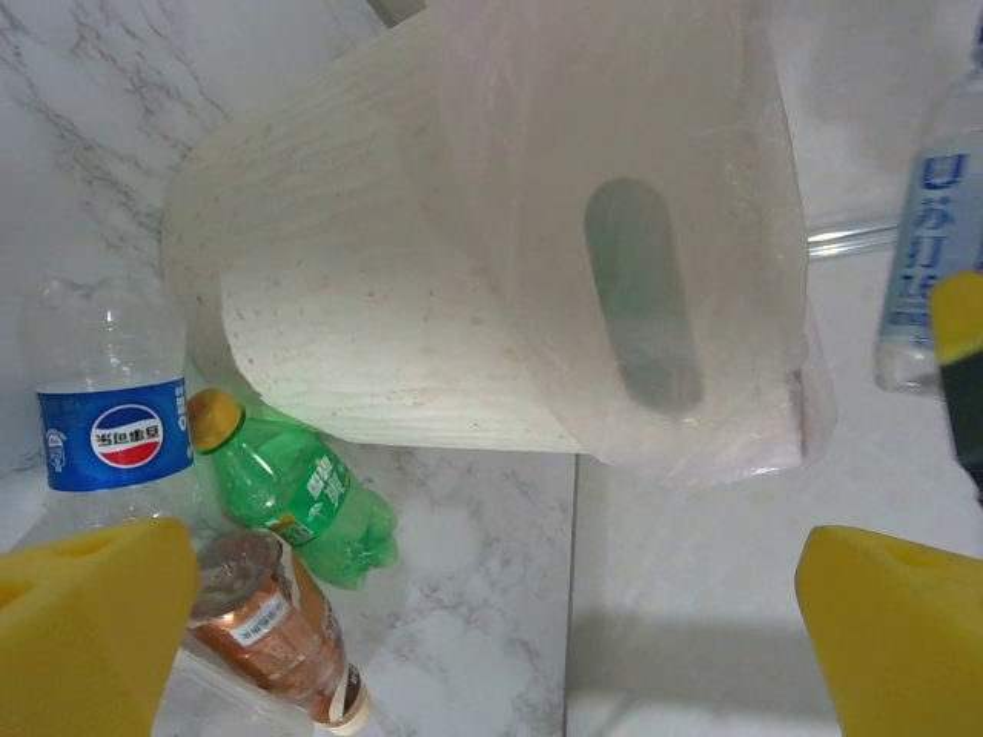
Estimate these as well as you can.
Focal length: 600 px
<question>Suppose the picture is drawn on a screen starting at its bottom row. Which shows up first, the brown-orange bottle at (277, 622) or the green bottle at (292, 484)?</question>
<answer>the brown-orange bottle</answer>
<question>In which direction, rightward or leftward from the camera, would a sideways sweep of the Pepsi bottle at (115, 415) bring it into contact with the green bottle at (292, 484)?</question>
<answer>rightward</answer>
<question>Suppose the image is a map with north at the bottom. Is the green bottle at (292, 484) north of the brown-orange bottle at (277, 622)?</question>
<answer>no</answer>
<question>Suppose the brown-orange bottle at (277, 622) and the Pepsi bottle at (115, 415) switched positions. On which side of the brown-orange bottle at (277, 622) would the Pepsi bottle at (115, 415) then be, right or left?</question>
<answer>right</answer>
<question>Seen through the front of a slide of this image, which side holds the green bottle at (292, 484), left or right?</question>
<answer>left</answer>
